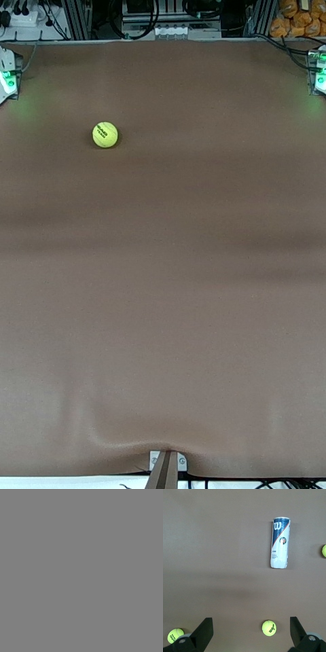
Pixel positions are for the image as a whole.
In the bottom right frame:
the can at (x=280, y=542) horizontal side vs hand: right
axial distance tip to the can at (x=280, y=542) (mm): 394
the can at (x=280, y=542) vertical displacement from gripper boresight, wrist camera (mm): 131 up
